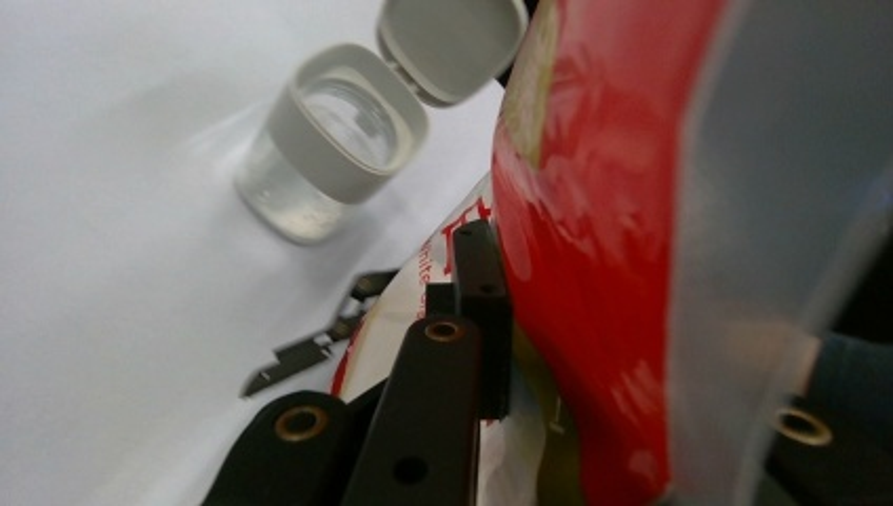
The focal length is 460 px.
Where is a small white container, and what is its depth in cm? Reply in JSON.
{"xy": [340, 157], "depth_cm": 22.9}
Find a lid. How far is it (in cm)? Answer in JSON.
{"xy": [451, 39], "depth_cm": 25.3}
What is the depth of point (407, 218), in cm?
37.2
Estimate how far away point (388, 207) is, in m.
0.36
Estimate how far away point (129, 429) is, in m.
0.22
